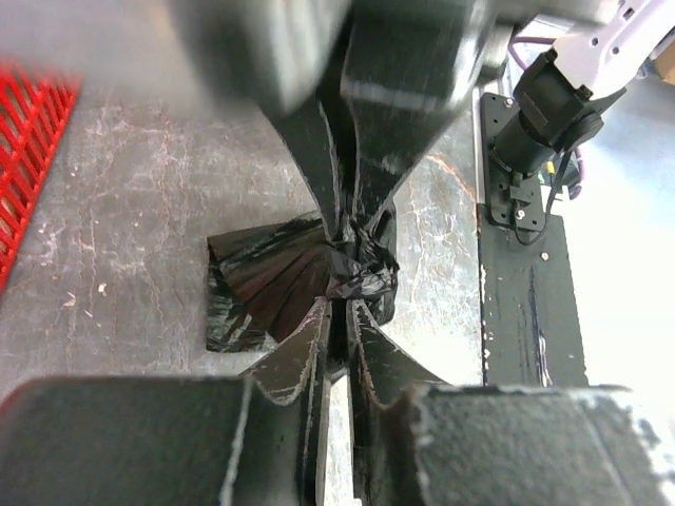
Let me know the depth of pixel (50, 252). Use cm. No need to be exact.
That's 35 centimetres.
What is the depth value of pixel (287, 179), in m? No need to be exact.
0.43 metres.
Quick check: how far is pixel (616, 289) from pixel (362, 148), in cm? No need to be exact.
48 centimetres or so.
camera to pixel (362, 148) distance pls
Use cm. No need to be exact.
Roughly 11 centimetres from the viewpoint.
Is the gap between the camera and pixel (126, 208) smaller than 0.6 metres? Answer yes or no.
yes
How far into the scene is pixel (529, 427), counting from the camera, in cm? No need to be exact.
Somewhere near 3 centimetres.
